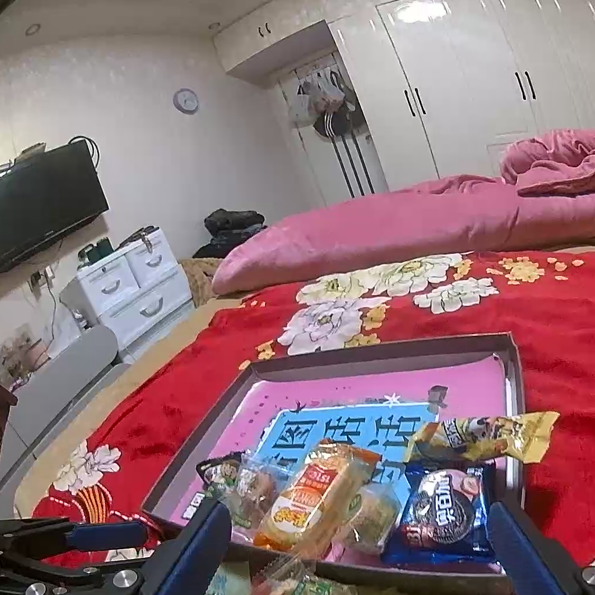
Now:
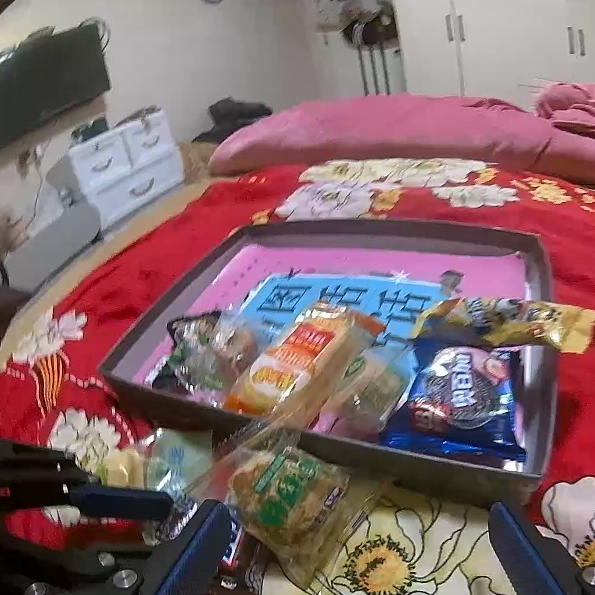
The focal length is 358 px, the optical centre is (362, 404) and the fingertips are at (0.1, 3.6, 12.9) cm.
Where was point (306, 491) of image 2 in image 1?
out of view
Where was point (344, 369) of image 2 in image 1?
[348, 503]
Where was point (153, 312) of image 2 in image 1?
[182, 454]
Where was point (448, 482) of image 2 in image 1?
[440, 586]
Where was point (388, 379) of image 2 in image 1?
[381, 511]
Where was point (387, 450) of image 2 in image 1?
[385, 570]
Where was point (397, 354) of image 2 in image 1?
[388, 486]
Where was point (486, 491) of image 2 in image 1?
[469, 590]
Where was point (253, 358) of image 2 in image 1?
[272, 498]
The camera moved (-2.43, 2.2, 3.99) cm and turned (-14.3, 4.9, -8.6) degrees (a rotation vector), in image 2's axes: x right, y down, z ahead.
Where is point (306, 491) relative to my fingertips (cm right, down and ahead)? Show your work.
Match in image 1: out of view, so can't triangulate
Depth ≈ 14.1 cm
Right of the camera = (x − centre x) × depth ÷ focal length = (306 − 362) × 14.1 ÷ 358 = -2.2 cm
Down from the camera = (y − centre y) × depth ÷ focal length = (491 − 404) × 14.1 ÷ 358 = 3.4 cm
Offset = (right, down, depth) − fingertips = (-2.2, 3.4, 14.1) − (0.1, 3.6, 12.9) = (-2.3, -0.2, 1.2) cm
Between the fingers? maybe
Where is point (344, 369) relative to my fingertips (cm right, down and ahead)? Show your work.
Match in image 1: (348, 503)
Lens distortion: small
With the camera's turn undone = (348, 503) rotated by (14.3, -4.9, 8.6) degrees = (310, 407)
Parallax in y = 407 − 369 = 38 px
Pixels from centre = 407 − 404 = 3 px
Depth = (focal length × move down − pixels from centre × move ahead) ÷ parallax = (358 × 2.2 − 3 × 3.99) ÷ 38 = (787.6 − 11.97) ÷ 38 = 775.63 ÷ 38 = 20.4 cm
Right of the camera = (x − centre x) × depth ÷ focal length = (344 − 362) × 20.4 ÷ 358 = -1.0 cm
Down from the camera = (y − centre y) × depth ÷ focal length = (369 − 404) × 20.4 ÷ 358 = -2.0 cm
Offset = (right, down, depth) − fingertips = (-1.0, -2.0, 20.4) − (0.1, 3.6, 12.9) = (-1.1, -5.6, 7.5) cm
Between the fingers? no
